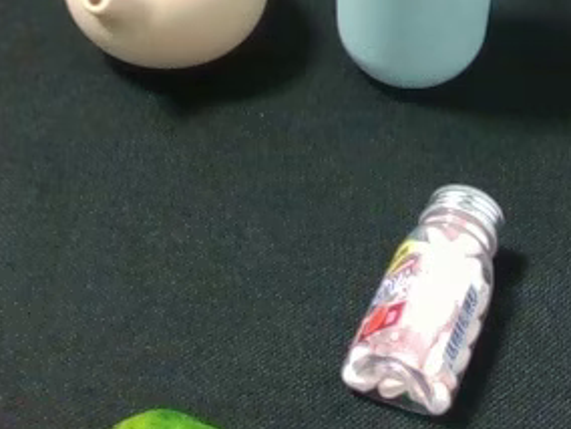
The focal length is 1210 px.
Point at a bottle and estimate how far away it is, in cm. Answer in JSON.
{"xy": [427, 325], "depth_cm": 41.1}
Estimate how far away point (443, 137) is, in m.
0.516
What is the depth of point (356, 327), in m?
0.448
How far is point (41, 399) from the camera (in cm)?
42.2
